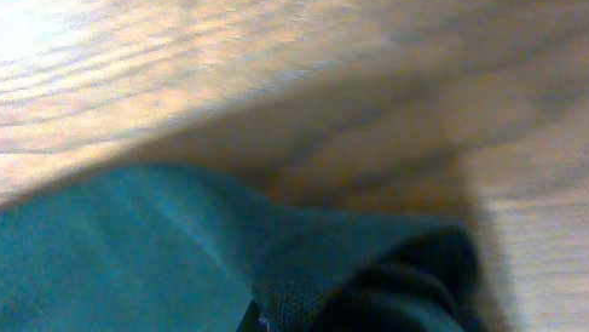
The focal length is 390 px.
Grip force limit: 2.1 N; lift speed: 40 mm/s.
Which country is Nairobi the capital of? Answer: Kenya
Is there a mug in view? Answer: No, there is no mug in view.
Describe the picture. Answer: A blurry close-up shows a folded or crumpled teal cloth lying on a brown surface with a wood grain, with a bright patch at the top left.
Determine whether the fabric at (79, 280) is positioned farther from the camera than point (295, 193). Answer: yes
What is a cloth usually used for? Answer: A cloth is usually used for wiping or drying things.
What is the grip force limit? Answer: The grip force limit is 2.1 N.
